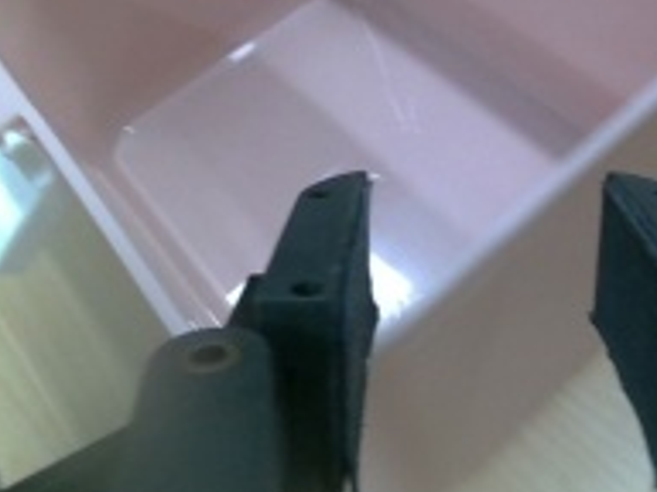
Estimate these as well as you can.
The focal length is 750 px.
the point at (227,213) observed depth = 296 mm
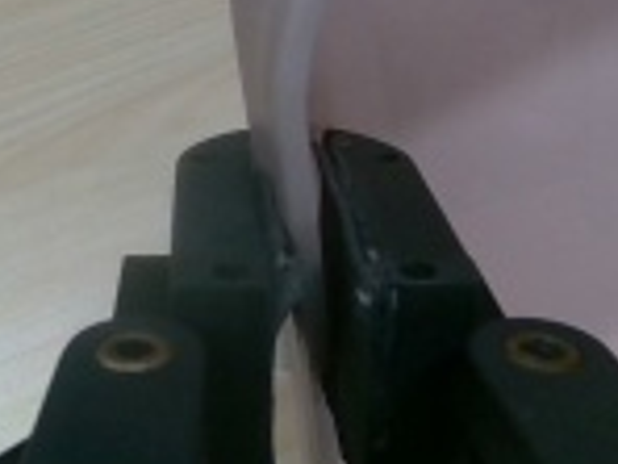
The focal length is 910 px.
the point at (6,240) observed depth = 301 mm
